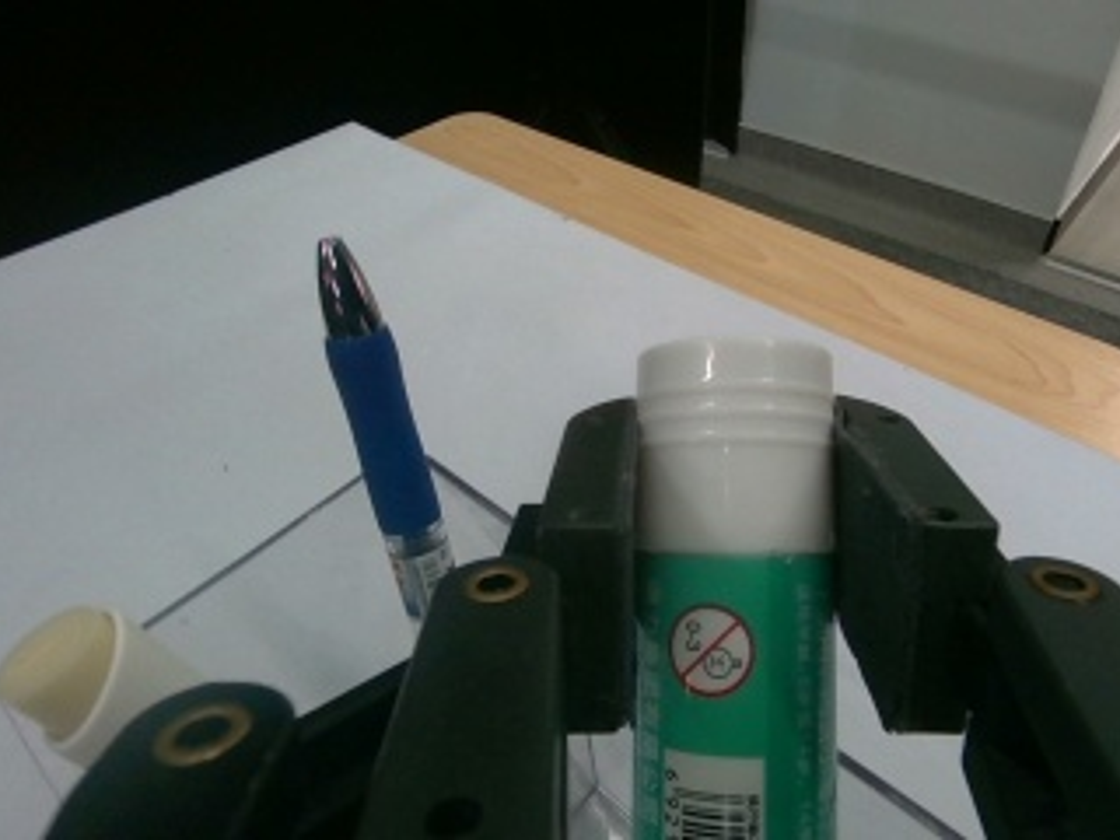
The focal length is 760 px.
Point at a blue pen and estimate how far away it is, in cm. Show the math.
Position in the image: (358, 337)
Edges: (353, 433), (410, 416)
Apparent size = sqrt((410 - 353)^2 + (433 - 416)^2) = 59 px
Real size ≈ 1.0 cm
Depth = focal length * real size / apparent size = 760 * 1.0 / 59 = 12.9 cm
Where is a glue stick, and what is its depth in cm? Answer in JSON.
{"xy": [733, 712], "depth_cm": 8.0}
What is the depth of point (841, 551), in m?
0.09
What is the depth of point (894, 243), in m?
1.56
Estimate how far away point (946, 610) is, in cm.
7.1
